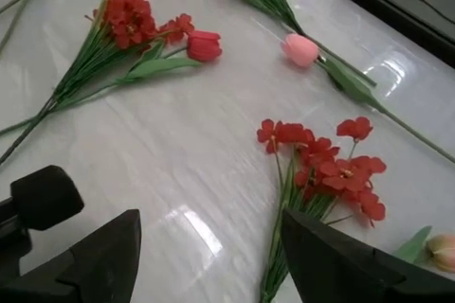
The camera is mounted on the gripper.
Operator: So how long's the pink tulip @ (300, 49)? I need it in cm. Just the number.
Robot: 4.7
Operator: Which one is closer up, the pink tulip @ (300, 49) or the red clustered-blossom spray @ (329, 165)?
Robot: red clustered-blossom spray
